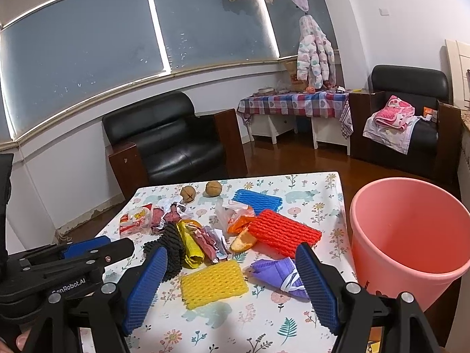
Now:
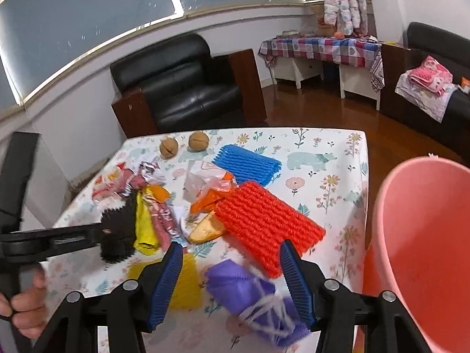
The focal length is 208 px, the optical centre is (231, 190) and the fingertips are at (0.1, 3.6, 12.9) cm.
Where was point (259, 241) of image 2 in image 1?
[282, 242]
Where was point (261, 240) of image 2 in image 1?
[283, 241]
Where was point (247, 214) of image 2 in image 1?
[271, 228]
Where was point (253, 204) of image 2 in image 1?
[273, 221]
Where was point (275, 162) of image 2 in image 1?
[278, 198]
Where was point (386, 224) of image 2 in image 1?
[361, 222]
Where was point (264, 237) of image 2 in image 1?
[285, 239]
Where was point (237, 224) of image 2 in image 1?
[266, 234]
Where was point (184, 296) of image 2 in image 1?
[233, 288]
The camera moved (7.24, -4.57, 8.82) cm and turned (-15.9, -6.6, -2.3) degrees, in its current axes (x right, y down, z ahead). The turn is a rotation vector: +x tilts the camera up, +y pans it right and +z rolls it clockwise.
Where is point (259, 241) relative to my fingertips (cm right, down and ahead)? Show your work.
In image 1: (282, 242)
Lens distortion: small
Corrected for the turn = (282, 242) rotated by (15.9, 6.6, 2.3) degrees = (305, 186)
Shift in y = 186 - 241 = -55 px
Pixels from centre = 186 - 190 = -4 px
Depth = (focal length * move down - pixels from centre * move ahead) / shift = (208 * (-4.57) - (-4) * 8.82) / (-55) = (-950.56 - (-35.28)) / (-55) = -915.28 / (-55) = 16.6 cm
Right of the camera = (x - centre x) * depth / focal length = (259 - 231) * 16.6 / 208 = 2.2 cm
Down from the camera = (y - centre y) * depth / focal length = (241 - 190) * 16.6 / 208 = 4.1 cm
From the fingertips = (right, down, depth) - fingertips = (2.2, 4.1, 16.6) - (0.1, 3.6, 12.9) = (2.1, 0.5, 3.7) cm
Between the fingers? no
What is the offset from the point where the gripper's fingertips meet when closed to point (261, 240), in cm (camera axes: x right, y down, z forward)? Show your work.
In image 1: (283, 241)
Lens distortion: small
Corrected for the turn = (283, 241) rotated by (15.9, 6.6, 2.3) degrees = (306, 186)
Shift in y = 186 - 240 = -54 px
Pixels from centre = 186 - 190 = -4 px
Depth = (focal length * move down - pixels from centre * move ahead) / shift = (208 * (-4.57) - (-4) * 8.82) / (-54) = (-950.56 - (-35.28)) / (-54) = -915.28 / (-54) = 16.9 cm
Right of the camera = (x - centre x) * depth / focal length = (261 - 231) * 16.9 / 208 = 2.4 cm
Down from the camera = (y - centre y) * depth / focal length = (240 - 190) * 16.9 / 208 = 4.1 cm
From the fingertips = (right, down, depth) - fingertips = (2.4, 4.1, 16.9) - (0.1, 3.6, 12.9) = (2.3, 0.5, 4.0) cm
Between the fingers? no
